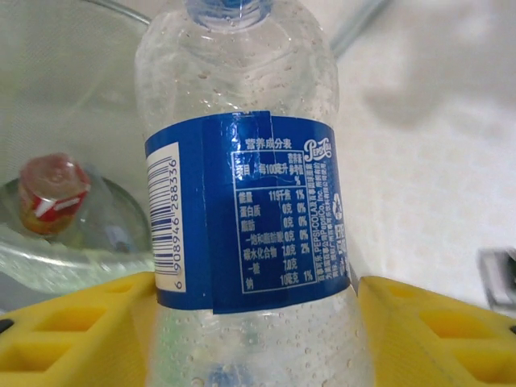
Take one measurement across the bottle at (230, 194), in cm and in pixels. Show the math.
Physical size ≈ 5.3 cm
Edge pixels: (149, 198), (339, 191)
Size in pixels = √((339 - 149)² + (198 - 191)²) = 190 px
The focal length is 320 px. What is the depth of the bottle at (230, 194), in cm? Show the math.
Depth = focal length × physical size / size in pixels = 320 × 5.3 / 190 = 8.9 cm
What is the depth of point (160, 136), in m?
0.09
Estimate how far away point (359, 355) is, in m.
0.08
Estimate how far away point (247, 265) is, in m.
0.07
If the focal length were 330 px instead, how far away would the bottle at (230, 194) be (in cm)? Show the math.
Depth = focal length × physical size / size in pixels = 330 × 5.3 / 190 = 9.2 cm
